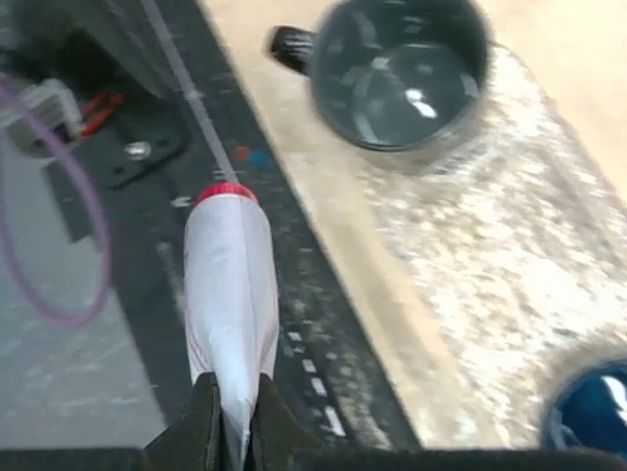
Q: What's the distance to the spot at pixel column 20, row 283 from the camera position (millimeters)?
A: 474 mm.
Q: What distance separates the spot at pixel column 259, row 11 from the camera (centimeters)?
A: 44.5 cm.
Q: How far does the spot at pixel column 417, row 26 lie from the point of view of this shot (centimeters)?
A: 37.4 cm.
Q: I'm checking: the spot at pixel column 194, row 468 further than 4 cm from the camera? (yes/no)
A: Yes.
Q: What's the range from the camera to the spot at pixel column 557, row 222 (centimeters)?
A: 38.2 cm.
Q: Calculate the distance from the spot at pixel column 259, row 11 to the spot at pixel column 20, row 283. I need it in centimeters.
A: 26.9 cm.
